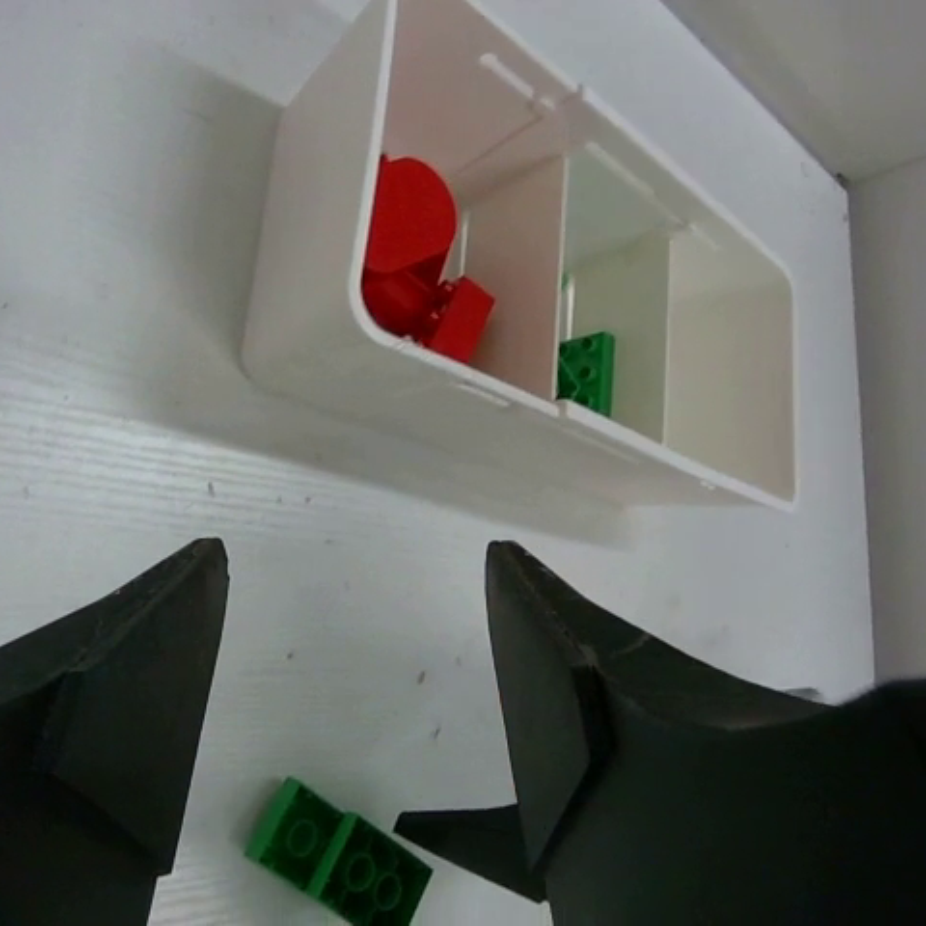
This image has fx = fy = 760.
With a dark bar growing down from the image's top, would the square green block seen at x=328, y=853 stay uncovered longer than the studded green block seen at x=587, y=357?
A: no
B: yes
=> B
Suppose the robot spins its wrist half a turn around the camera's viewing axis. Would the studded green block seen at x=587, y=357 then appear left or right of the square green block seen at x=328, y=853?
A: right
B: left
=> B
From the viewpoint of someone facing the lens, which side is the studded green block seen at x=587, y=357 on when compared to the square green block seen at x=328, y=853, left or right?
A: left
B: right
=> A
